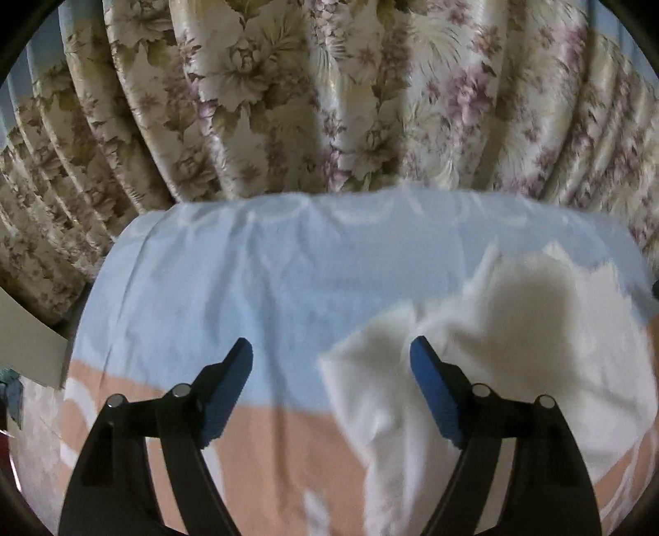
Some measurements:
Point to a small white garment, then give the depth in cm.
column 515, row 338, 18 cm

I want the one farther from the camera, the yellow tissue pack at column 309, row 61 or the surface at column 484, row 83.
Not visible

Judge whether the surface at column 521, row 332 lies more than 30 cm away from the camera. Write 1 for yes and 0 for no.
0

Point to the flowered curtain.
column 329, row 95

